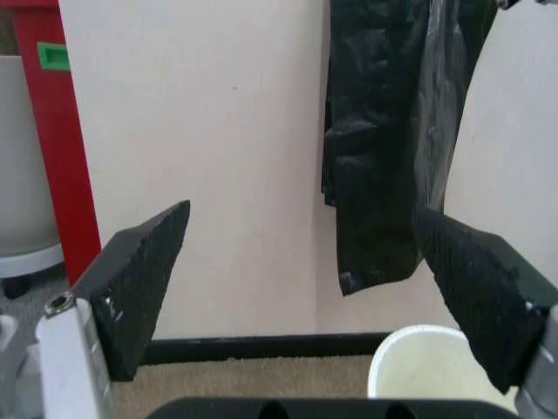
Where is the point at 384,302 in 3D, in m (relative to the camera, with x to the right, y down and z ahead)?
(0.272, 0.169, 0.699)

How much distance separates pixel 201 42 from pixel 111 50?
0.495 feet

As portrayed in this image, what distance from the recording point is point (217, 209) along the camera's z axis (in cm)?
58.1

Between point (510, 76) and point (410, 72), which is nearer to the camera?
point (410, 72)

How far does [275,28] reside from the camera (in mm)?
483

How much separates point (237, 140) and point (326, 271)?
12.02 inches

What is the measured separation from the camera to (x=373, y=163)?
1.545ft

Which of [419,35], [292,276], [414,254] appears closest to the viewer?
[419,35]

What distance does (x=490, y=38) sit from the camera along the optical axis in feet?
1.725

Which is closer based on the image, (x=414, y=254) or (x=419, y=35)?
(x=419, y=35)

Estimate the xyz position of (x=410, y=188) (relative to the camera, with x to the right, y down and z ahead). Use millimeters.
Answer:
(235, -31, 489)

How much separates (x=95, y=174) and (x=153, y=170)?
0.108 meters

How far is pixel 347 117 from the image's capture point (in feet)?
1.499

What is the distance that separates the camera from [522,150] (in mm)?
604

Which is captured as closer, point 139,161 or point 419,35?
point 419,35

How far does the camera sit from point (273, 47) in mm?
493

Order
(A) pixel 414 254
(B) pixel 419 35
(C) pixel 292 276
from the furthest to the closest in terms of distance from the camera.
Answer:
(C) pixel 292 276
(A) pixel 414 254
(B) pixel 419 35

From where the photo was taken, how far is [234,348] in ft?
2.284

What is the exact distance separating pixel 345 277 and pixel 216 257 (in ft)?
0.915

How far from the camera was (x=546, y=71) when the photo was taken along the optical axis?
55.5 centimetres

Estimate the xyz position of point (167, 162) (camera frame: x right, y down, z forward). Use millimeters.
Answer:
(-207, -71, 539)

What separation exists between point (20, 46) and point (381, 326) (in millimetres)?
963

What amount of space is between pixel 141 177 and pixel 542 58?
31.51 inches
